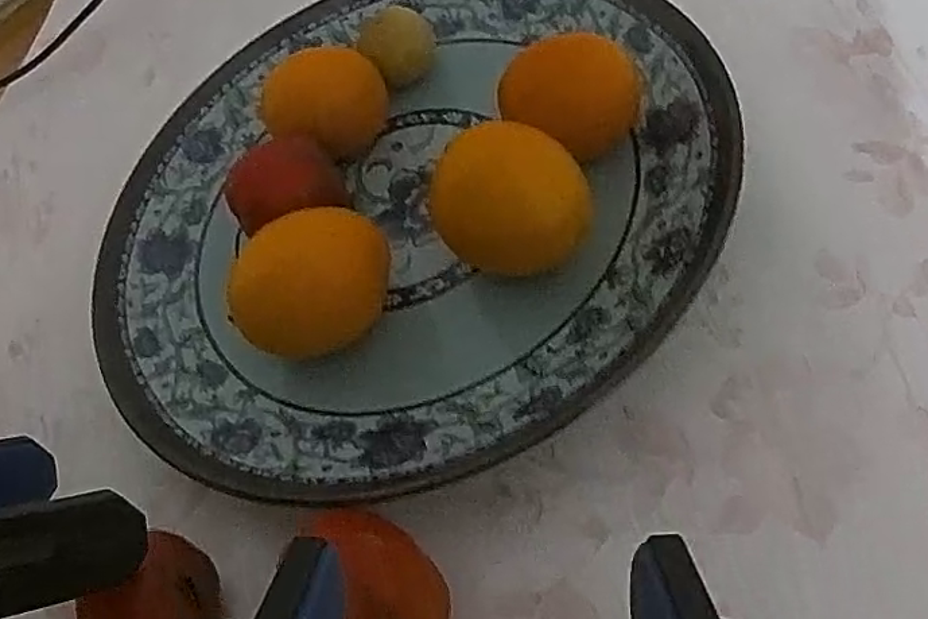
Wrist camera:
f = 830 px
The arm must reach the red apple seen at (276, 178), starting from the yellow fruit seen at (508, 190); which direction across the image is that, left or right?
left
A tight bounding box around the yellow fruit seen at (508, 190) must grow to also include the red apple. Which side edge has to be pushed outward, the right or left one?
left
